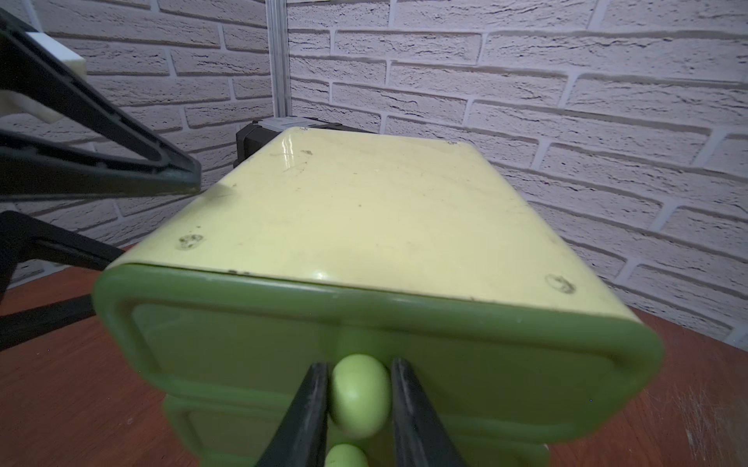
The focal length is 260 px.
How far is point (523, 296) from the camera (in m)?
0.087
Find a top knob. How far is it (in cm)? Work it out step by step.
Location: (359, 396)
Edge pixels: (330, 397), (391, 397)
Size in the image = 391 − 330 = 61 px
Physical size ≈ 1.8 cm
Depth = focal length × physical size / size in the image = 260 × 1.8 / 61 = 7.7 cm
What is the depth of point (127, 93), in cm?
44.3
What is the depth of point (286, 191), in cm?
13.3
